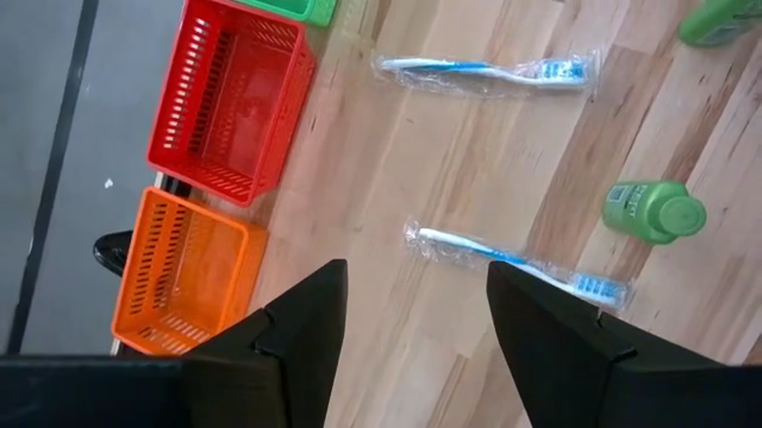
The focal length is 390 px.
Question: How far the fingers are from the stubby green bottle at (651,209)? A rough figure will do.
Answer: 18 cm.

Question: which one closer to gripper, the orange bin at (197,250) or the toothbrush at (588,287)?
Answer: The toothbrush.

